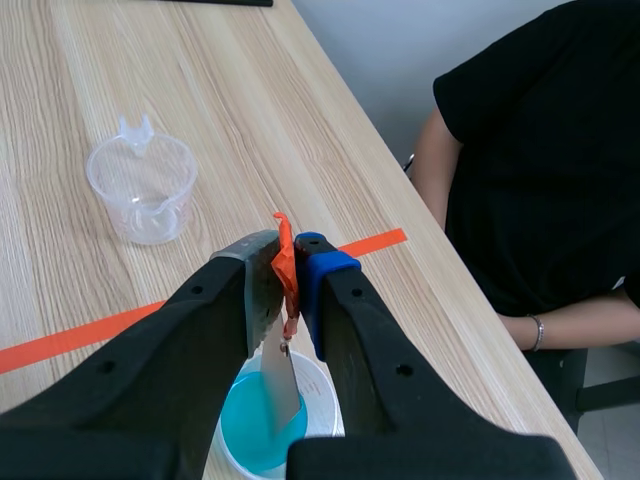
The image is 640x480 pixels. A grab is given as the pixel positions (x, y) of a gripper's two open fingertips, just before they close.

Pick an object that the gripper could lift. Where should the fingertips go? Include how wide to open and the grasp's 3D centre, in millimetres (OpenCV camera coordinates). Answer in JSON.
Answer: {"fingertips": [[95, 222], [123, 199]], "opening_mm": 34, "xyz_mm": [-201, -26, 362]}

